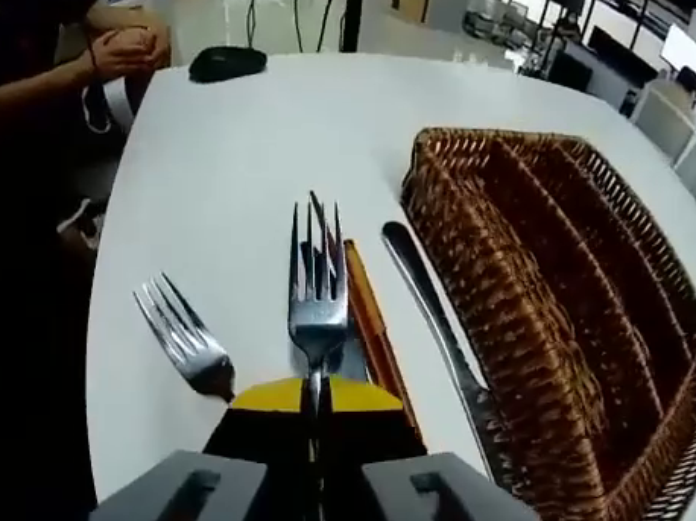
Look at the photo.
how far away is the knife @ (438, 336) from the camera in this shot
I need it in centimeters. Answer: Maybe 17.8 centimeters.
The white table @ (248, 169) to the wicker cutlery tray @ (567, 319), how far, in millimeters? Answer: Roughly 265 millimeters.
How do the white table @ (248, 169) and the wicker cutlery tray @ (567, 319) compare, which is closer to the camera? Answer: The nearer one is the wicker cutlery tray.
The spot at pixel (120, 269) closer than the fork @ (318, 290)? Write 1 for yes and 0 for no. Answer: 0
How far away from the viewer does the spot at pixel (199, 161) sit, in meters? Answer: That's 0.232 meters.
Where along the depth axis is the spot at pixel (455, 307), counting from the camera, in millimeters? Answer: I'd estimate 188 millimeters.
